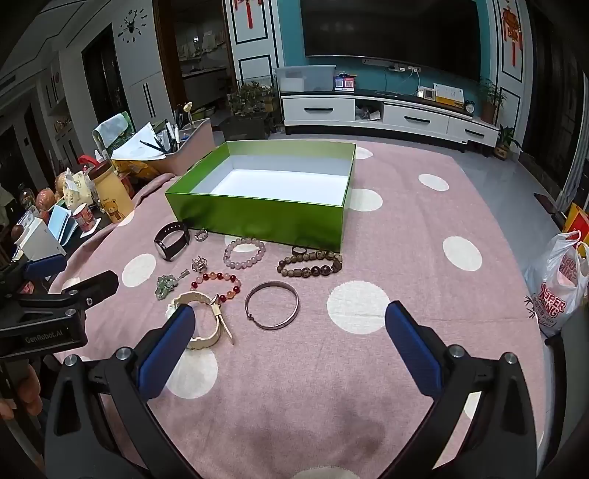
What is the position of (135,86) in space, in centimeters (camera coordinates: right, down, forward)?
(-200.5, -195.9, 187.6)

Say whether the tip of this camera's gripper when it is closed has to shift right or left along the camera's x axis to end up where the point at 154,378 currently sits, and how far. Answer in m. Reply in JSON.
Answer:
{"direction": "left", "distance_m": 0.052}

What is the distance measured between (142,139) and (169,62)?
7.693 feet

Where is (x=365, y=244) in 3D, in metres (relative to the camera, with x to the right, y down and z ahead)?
(0.101, 0.007, 0.300)

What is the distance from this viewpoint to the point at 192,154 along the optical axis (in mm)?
540

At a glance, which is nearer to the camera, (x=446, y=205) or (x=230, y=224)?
(x=230, y=224)

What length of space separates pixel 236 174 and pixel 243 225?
0.22 meters

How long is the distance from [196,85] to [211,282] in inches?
134.91

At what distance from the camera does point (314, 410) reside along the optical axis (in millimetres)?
160

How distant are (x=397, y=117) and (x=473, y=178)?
0.78 meters

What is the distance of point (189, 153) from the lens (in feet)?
1.73

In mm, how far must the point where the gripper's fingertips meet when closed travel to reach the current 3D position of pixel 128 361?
94

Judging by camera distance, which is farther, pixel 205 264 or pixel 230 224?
pixel 230 224

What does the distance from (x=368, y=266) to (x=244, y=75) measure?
7.407 ft

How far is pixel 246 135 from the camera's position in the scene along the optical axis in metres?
1.74

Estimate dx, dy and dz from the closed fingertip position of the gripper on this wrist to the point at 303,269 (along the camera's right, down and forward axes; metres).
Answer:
(0.013, 0.000, 0.142)

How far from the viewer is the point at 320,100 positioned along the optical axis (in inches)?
61.94

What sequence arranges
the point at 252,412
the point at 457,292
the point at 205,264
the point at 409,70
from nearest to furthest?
the point at 252,412, the point at 457,292, the point at 205,264, the point at 409,70

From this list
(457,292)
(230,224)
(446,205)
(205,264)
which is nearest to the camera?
(457,292)

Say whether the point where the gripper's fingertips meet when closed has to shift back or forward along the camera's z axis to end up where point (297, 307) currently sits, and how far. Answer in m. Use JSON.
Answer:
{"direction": "forward", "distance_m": 0.106}

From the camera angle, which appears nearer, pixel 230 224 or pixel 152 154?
pixel 230 224

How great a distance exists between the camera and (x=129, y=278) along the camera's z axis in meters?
0.29

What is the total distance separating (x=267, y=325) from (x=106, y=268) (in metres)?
0.32

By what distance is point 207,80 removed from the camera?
8.861ft

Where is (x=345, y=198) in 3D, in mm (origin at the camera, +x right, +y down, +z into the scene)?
(62, -47, 256)

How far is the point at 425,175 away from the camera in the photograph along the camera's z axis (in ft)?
1.39

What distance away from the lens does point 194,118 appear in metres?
2.70
